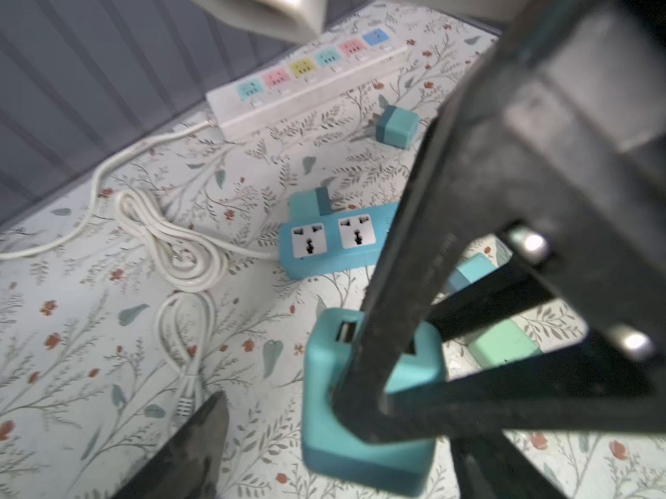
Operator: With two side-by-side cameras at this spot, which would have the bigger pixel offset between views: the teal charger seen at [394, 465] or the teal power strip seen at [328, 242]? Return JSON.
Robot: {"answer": "the teal charger"}
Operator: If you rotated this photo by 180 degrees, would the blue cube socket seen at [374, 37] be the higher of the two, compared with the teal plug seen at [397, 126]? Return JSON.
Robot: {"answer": "no"}
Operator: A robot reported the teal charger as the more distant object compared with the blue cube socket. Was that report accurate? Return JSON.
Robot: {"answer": "no"}
